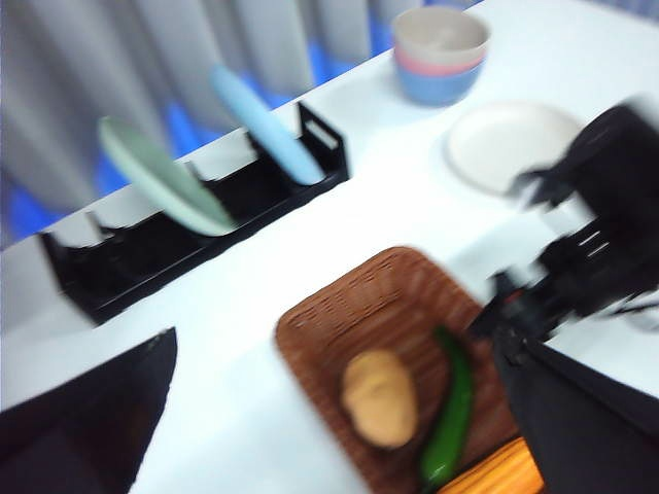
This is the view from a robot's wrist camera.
Query: Which side of the image centre has room free of the glossy green cucumber, right or left?
Result: left
Query: For someone looking through this camera's viewfinder, is the glossy green cucumber on their right or left?
Result: right
